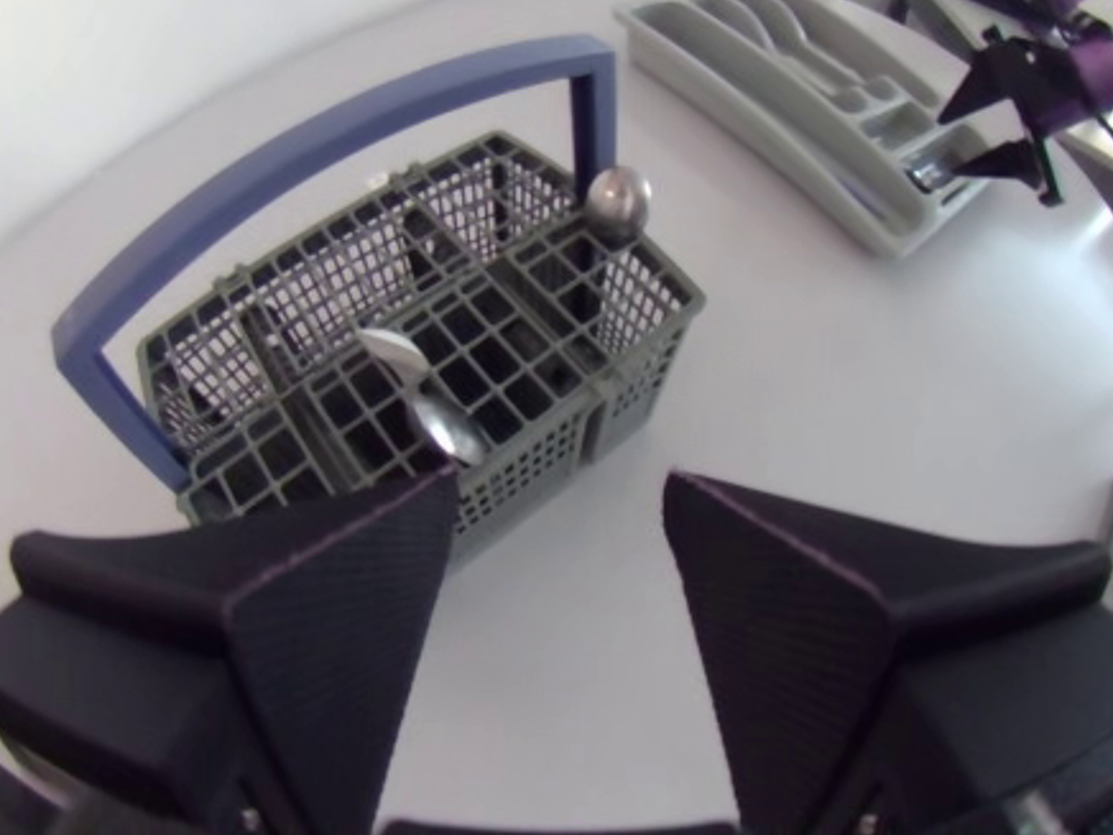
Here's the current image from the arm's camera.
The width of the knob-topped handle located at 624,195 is 28 millimetres.
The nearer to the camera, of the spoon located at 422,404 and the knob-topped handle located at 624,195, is the spoon.
